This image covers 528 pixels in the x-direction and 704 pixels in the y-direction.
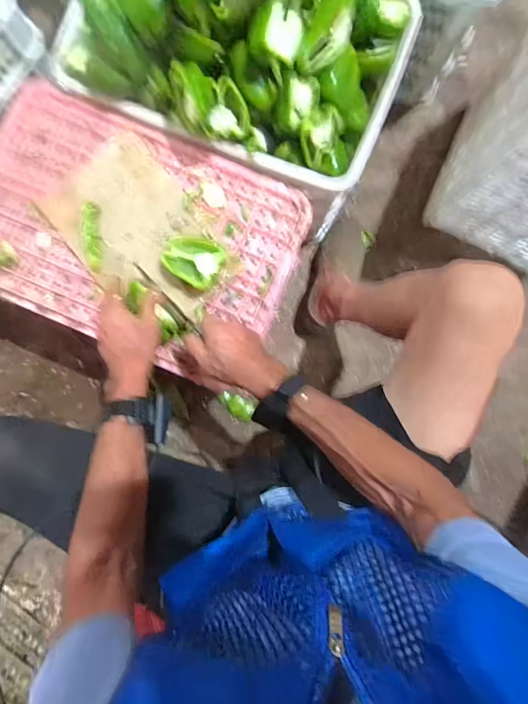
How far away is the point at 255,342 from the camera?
1.692ft

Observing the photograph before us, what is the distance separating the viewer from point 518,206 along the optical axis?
71.3 cm

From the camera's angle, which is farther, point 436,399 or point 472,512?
point 436,399

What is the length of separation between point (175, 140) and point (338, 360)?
0.538 meters

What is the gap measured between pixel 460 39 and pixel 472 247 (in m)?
0.391

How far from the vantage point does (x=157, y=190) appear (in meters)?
0.622

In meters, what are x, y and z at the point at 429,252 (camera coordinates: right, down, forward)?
(0.402, -0.242, 0.942)

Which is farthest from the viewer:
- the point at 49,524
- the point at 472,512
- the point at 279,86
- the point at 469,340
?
the point at 279,86

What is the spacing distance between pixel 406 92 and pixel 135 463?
0.961m

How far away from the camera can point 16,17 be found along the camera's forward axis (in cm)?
58.3

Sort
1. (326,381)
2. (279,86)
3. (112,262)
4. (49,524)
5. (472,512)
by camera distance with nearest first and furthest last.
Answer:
(472,512) → (49,524) → (279,86) → (112,262) → (326,381)

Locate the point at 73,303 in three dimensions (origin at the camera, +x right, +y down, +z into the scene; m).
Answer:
(-0.307, -0.079, 0.626)

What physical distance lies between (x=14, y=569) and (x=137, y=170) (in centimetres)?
88.4

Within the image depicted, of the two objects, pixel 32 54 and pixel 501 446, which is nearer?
pixel 32 54

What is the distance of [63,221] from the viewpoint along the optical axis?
2.029 feet

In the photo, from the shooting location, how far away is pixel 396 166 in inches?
36.62

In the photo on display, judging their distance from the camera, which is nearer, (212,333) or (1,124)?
(212,333)

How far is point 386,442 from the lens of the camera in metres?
0.420

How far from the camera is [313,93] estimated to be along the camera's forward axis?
567 millimetres

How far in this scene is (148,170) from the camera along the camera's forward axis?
0.624m

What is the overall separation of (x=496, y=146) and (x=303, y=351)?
0.509 meters

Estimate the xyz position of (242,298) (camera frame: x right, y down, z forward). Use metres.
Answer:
(-0.035, -0.087, 0.625)

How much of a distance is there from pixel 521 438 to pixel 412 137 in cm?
75.2
